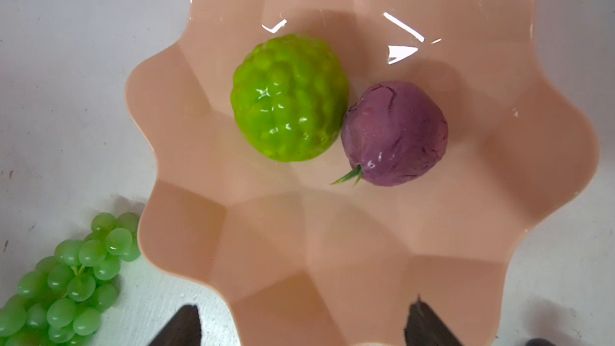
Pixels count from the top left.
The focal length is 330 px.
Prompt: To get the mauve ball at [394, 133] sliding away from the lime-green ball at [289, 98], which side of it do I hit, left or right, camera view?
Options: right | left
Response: left

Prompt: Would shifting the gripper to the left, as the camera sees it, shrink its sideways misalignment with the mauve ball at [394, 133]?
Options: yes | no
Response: no

